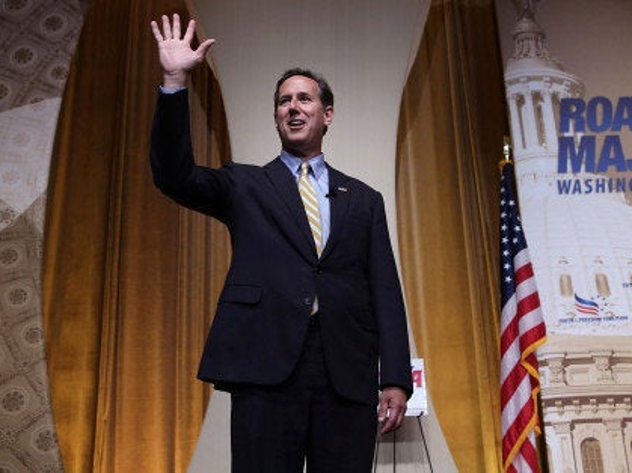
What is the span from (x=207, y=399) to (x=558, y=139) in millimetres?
2115

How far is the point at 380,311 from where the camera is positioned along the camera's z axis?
1756 millimetres

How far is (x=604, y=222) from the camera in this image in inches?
147

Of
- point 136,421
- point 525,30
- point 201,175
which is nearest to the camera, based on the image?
point 201,175

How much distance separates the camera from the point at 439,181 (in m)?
3.78

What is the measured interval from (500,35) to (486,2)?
0.21 metres

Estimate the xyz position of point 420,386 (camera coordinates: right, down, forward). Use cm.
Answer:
(43, 62, 322)

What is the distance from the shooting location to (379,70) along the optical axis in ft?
12.9

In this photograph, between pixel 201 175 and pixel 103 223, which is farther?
pixel 103 223

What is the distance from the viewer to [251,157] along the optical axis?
12.4 feet

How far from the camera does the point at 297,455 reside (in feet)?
5.06

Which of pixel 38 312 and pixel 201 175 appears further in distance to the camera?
pixel 38 312

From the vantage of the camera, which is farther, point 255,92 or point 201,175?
point 255,92

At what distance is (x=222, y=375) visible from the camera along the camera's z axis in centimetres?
155

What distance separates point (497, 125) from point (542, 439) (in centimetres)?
154

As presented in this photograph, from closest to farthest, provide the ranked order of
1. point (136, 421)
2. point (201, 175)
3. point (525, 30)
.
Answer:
1. point (201, 175)
2. point (136, 421)
3. point (525, 30)

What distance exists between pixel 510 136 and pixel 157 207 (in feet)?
5.76

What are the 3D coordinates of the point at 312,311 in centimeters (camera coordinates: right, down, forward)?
(-1, 15, 160)

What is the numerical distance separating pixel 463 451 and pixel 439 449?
0.35ft

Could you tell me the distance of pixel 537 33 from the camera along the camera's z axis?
398 centimetres

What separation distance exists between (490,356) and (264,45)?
190cm

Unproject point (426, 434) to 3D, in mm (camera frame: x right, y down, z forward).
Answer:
(478, 861, 3362)

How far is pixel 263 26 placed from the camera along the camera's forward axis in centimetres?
400
